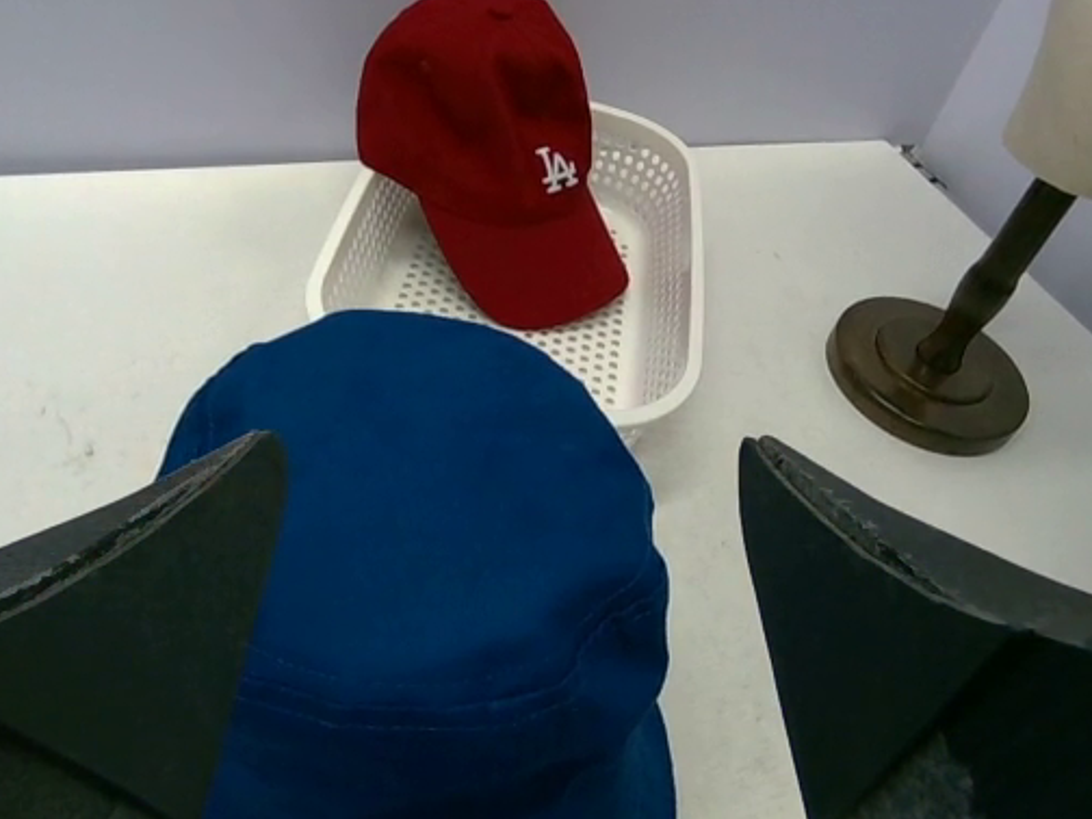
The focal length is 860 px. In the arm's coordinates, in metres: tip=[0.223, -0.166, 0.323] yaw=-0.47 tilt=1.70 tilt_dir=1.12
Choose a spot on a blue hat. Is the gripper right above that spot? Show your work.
Blue hat: at (449, 694)
Where the gripper would land: (459, 665)
Offset right in the picture ≈ -0.002 m
Offset up in the picture ≈ -0.005 m
Picture right, in the arm's axes = (cos(yaw), sin(yaw)) = (cos(-0.47), sin(-0.47)) = (0.892, -0.453)
Picture up, in the arm's axes = (-sin(yaw), cos(yaw)) = (0.453, 0.892)
Move = offset right × picture right + offset up × picture up = -0.002 × (0.892, -0.453) + (-0.005) × (0.453, 0.892) = (-0.004, -0.004) m
Goal = tip + move = (0.223, -0.166) + (-0.004, -0.004) = (0.219, -0.170) m
Distance to move = √((-0.004)² + (-0.004)²) = 0.006 m
Lined up (within 0.02 m)? 0.006 < 0.02, so yes
